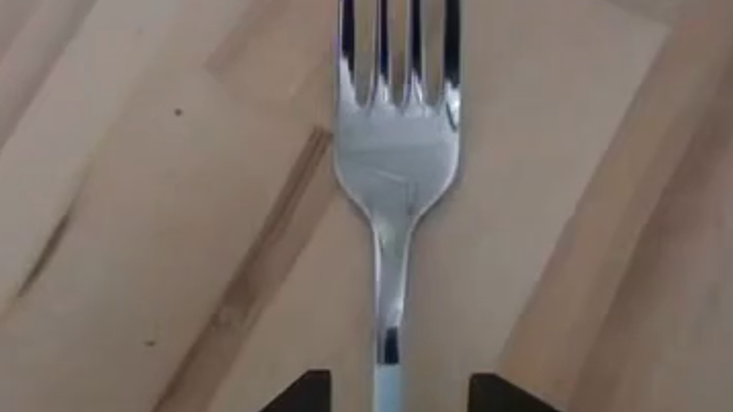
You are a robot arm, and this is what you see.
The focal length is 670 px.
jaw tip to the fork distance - 5.7 centimeters
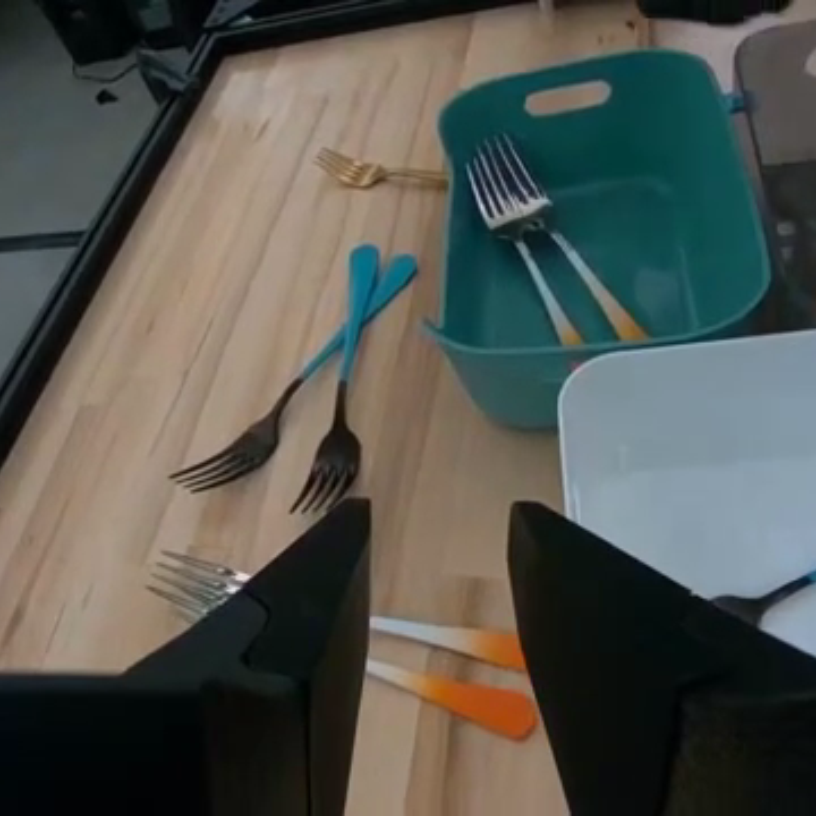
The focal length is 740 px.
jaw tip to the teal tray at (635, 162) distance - 39.7 centimeters
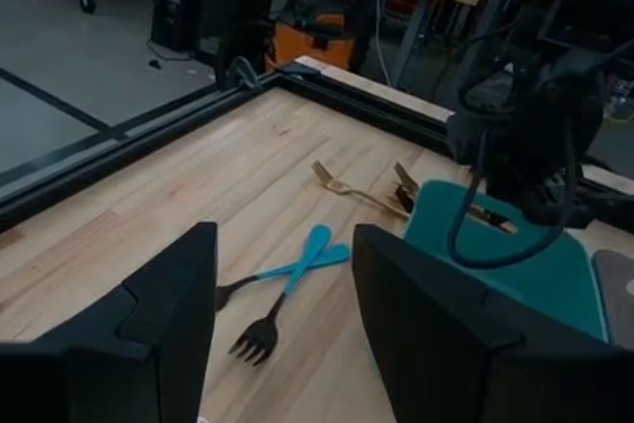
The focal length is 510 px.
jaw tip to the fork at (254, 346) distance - 29.1 centimeters
